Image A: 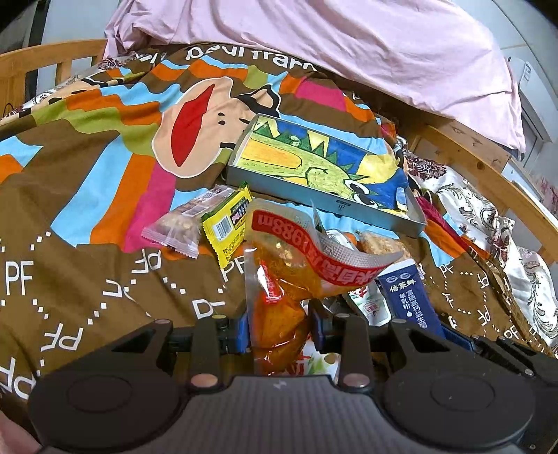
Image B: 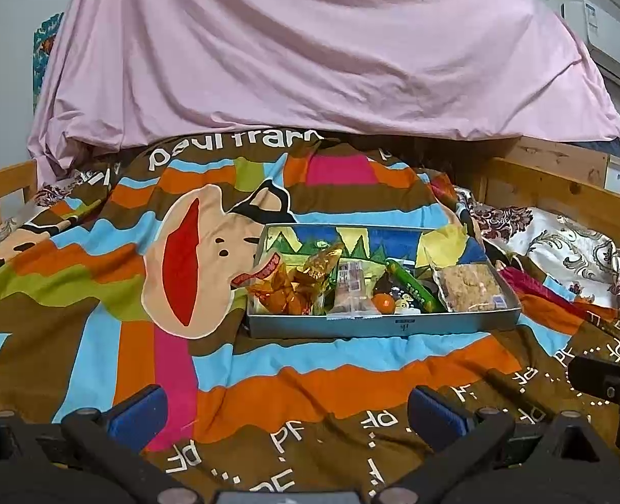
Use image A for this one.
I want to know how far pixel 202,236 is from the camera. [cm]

24.2 centimetres

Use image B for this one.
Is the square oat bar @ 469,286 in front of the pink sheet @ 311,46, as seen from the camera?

yes

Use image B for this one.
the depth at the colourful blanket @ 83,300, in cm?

34.8 centimetres

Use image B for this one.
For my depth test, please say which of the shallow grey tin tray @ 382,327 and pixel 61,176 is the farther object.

pixel 61,176

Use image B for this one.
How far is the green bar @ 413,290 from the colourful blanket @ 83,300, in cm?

40.6 centimetres

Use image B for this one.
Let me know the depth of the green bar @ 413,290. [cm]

48.8 centimetres

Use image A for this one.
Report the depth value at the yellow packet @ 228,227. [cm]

26.1 centimetres

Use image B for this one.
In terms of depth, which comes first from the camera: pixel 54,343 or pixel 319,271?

pixel 54,343

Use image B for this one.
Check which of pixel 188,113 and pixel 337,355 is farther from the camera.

pixel 188,113

